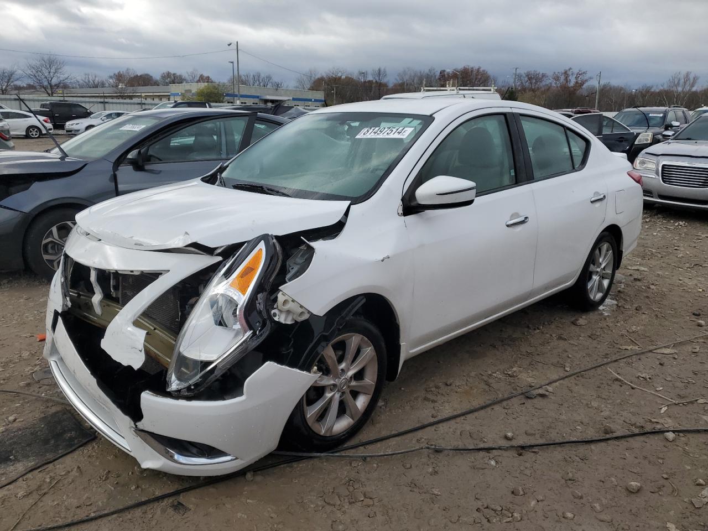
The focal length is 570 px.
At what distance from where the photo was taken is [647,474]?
2.79 m

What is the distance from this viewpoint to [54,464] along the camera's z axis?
9.01 ft

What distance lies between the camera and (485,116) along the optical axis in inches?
146

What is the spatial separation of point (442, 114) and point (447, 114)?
0.09 ft

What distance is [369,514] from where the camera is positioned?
2475 mm

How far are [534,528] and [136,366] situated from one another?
1.83 meters

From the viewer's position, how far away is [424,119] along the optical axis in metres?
3.42

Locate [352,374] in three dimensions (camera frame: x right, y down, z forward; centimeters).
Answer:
(-1, 55, 283)

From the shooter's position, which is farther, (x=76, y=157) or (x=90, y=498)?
(x=76, y=157)

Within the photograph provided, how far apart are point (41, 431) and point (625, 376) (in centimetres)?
360

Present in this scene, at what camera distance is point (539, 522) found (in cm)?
246

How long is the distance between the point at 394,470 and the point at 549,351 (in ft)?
6.37

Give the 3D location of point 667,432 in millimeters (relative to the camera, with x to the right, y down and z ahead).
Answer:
(1750, 931, 3162)

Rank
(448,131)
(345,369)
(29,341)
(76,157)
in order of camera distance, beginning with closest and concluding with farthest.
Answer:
(345,369), (448,131), (29,341), (76,157)

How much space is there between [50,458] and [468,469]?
2.07 metres

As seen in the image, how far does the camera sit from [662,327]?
4688 millimetres

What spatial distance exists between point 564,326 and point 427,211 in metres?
2.20

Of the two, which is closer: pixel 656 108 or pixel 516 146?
pixel 516 146

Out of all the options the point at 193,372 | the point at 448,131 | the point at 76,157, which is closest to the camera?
the point at 193,372

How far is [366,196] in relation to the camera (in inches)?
118

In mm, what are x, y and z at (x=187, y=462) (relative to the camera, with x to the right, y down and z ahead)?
(-693, 822, 2359)

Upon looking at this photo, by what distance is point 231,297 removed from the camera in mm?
2338

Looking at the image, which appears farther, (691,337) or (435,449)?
(691,337)
